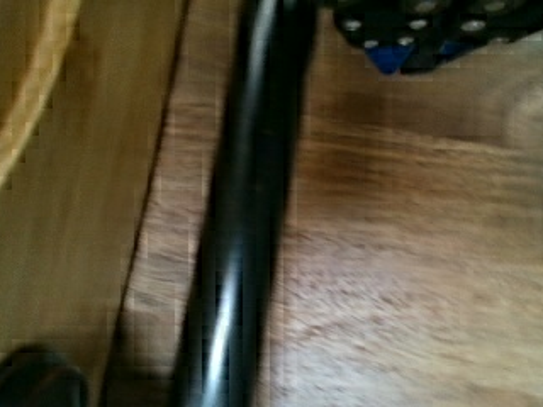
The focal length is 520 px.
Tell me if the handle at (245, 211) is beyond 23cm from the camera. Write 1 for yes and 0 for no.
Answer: 0
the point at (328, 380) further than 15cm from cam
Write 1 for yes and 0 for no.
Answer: 1
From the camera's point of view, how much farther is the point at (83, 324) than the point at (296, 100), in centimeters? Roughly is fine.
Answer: 3
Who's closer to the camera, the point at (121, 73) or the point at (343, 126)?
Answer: point at (121, 73)
